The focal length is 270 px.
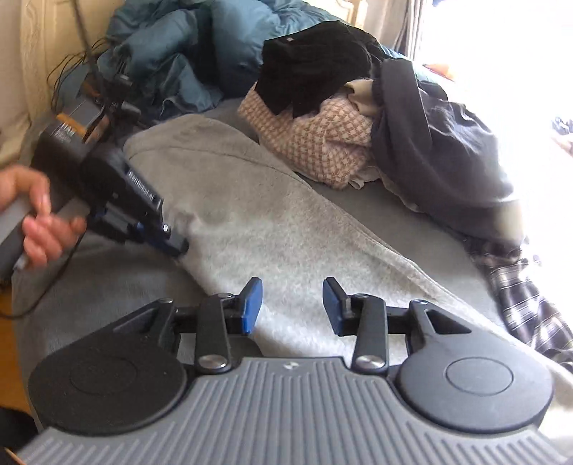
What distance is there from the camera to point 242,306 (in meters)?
0.096

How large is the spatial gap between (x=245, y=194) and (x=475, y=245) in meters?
0.334

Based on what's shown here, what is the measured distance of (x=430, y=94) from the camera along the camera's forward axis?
1.221 feet

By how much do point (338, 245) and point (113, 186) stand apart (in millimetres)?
238

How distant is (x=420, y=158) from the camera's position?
0.308m

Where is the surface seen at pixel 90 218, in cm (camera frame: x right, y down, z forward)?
(-18.6, -1.4, 19.4)

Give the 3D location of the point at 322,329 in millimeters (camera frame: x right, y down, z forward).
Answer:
(27, 85, 226)

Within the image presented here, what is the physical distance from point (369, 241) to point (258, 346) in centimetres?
17.5

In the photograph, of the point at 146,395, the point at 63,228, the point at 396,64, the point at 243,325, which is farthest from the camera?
the point at 396,64

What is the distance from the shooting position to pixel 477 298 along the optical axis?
0.268 m

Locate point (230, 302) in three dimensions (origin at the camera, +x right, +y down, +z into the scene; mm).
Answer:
(-24, 26, 98)

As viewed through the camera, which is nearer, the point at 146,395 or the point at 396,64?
the point at 146,395

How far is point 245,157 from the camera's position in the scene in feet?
1.287

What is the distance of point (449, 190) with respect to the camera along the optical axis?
29.5cm

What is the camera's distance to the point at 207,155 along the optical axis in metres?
0.397

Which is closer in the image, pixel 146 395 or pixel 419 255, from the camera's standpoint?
pixel 146 395

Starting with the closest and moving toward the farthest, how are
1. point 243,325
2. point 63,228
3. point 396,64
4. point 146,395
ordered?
point 146,395 → point 243,325 → point 63,228 → point 396,64

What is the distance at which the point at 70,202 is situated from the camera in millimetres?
169

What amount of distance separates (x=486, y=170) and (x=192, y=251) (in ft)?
1.315

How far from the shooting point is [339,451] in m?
0.035

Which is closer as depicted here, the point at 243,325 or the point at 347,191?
the point at 243,325

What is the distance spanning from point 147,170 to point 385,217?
369mm

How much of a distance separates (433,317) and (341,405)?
53mm
